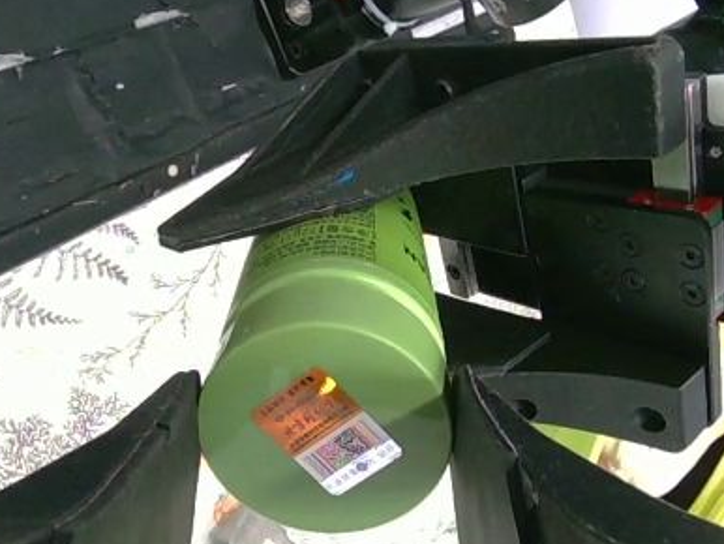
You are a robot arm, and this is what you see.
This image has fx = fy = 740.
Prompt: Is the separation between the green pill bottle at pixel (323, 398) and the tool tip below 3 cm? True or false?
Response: True.

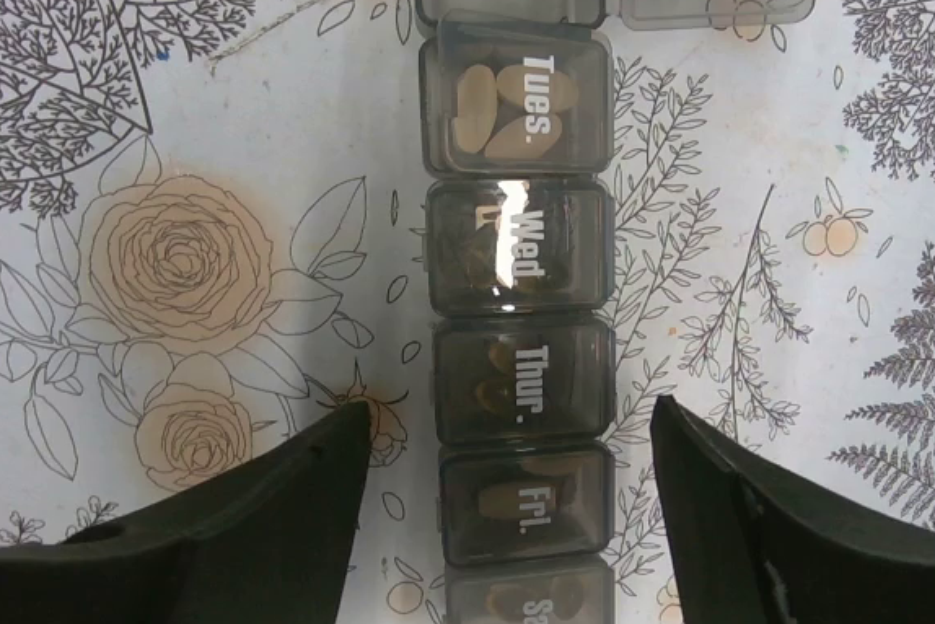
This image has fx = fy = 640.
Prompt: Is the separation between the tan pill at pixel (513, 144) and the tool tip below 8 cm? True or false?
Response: True.

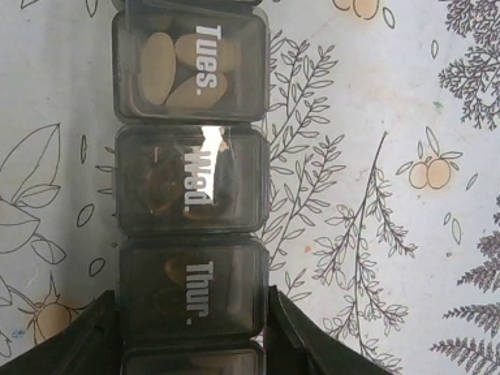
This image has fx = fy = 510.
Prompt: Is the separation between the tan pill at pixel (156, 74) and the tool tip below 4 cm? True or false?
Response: False.

